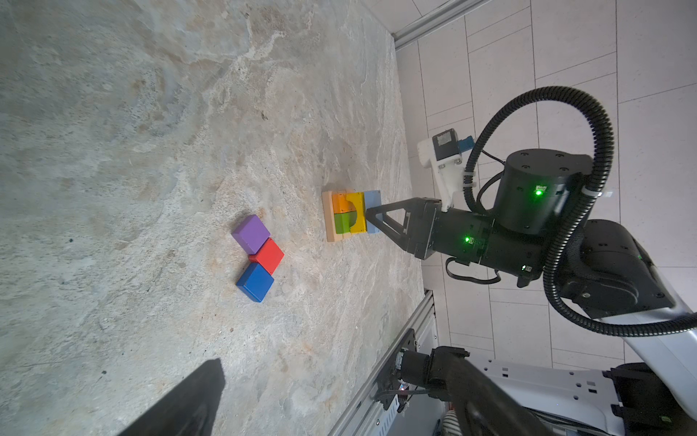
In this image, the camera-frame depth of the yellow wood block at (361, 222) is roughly 0.379 m.
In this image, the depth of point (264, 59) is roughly 0.313 m.
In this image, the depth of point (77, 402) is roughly 0.166 m.
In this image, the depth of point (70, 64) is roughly 0.174 m.
